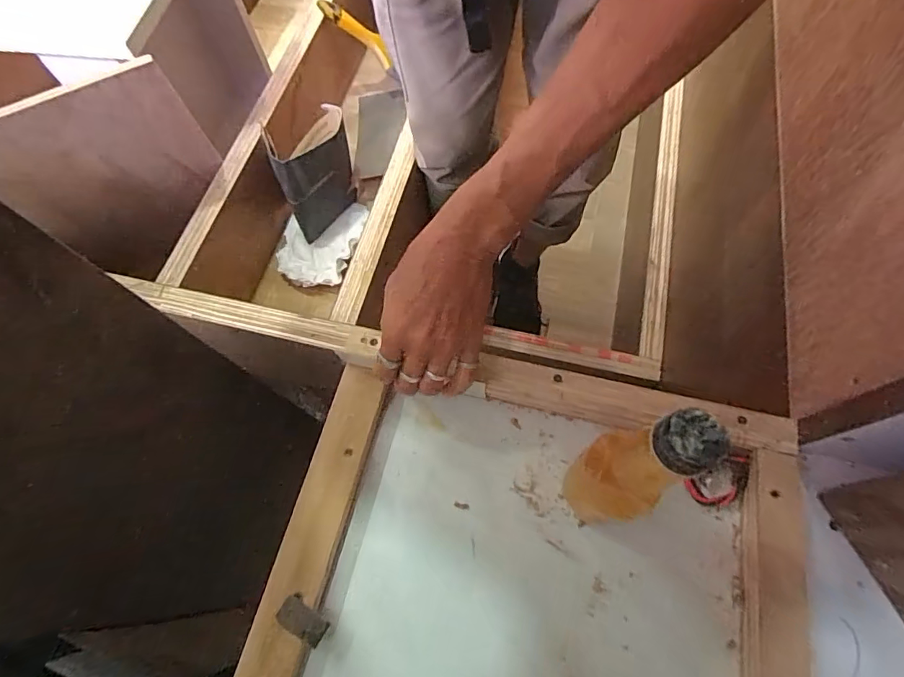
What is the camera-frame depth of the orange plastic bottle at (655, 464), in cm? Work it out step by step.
Opposite edges: (571, 509), (715, 416)
Real size across the line of sight ≈ 11.2 cm
Apparent size = √((715 − 571)² + (509 − 416)²) = 171 px
Focal length ≈ 490 px
Distance from the camera = focal length × real size ÷ apparent size = 490 × 11.2 ÷ 171 = 32.1 cm
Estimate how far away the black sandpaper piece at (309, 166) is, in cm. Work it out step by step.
Opposite edges: (265, 127), (309, 243)
Real size across the line of sight ≈ 19.7 cm
Apparent size = √((309 − 265)² + (243 − 127)²) = 124 px
Distance from the camera = focal length × real size ÷ apparent size = 490 × 19.7 ÷ 124 = 77.8 cm
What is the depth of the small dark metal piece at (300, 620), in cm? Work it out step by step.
Opposite edges: (281, 604), (324, 636)
Real size across the line of sight ≈ 3.9 cm
Apparent size = √((324 − 281)² + (636 − 604)²) = 54 px
Distance from the camera = focal length × real size ÷ apparent size = 490 × 3.9 ÷ 54 = 35.4 cm
